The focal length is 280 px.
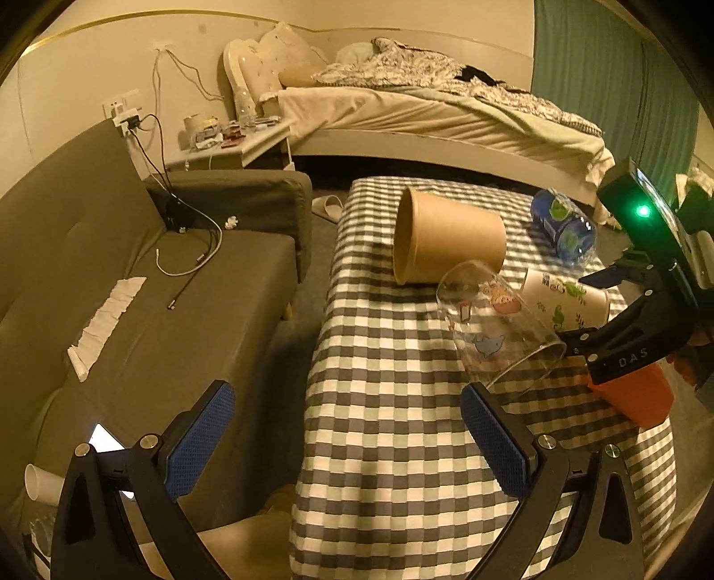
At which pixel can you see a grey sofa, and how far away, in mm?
(134, 277), 580 mm

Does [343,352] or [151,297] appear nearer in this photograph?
[343,352]

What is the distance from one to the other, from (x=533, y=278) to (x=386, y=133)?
119.3cm

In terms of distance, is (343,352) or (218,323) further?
(218,323)

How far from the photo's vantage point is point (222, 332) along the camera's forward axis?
0.483m

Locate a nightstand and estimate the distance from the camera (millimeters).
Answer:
[255,145], 822 millimeters

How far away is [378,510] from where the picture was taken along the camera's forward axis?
133 millimetres

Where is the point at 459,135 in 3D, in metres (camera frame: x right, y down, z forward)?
(0.527, -0.791, 1.020)

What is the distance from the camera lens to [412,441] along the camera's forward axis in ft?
0.533

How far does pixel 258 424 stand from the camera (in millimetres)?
651

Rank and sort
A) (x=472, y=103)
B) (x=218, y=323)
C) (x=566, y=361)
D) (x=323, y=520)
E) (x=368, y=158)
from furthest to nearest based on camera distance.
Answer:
(x=368, y=158)
(x=472, y=103)
(x=218, y=323)
(x=566, y=361)
(x=323, y=520)

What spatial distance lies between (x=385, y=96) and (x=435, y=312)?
1.227 meters

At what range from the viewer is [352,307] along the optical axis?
23.6cm

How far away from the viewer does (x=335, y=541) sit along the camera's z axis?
0.119 m

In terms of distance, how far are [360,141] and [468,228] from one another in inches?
46.68

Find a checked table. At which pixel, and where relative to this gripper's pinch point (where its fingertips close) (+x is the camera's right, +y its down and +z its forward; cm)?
[392,428], offset (3.1, 4.8, 3.8)

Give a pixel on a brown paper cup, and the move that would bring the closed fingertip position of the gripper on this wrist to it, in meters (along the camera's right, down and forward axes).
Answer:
(446,243), offset (0.076, -0.082, 0.067)

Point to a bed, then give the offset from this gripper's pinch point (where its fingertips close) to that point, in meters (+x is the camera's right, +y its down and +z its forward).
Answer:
(437, 112), offset (0.411, -0.912, 0.840)

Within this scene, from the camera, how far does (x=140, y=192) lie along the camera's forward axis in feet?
1.973

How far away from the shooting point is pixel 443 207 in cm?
20.0

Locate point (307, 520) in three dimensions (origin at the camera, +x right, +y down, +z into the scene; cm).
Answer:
(-2.4, 13.1, 12.8)

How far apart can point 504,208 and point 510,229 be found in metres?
0.059

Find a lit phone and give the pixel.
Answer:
[105, 440]
